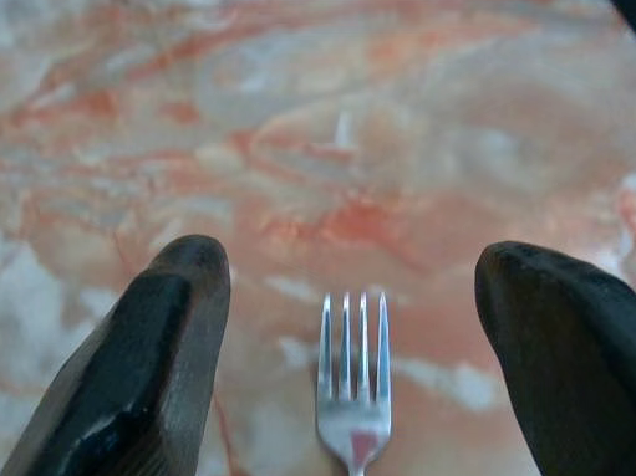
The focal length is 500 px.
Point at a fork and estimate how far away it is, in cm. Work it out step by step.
Pixel: (354, 411)
Edge pixels: (320, 436), (388, 436)
Apparent size = 388 - 320 = 68 px
Physical size: about 1.9 cm
Depth = focal length * physical size / apparent size = 500 * 1.9 / 68 = 14.0 cm
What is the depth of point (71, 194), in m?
0.233
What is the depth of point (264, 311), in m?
0.175
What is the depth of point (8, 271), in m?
0.201
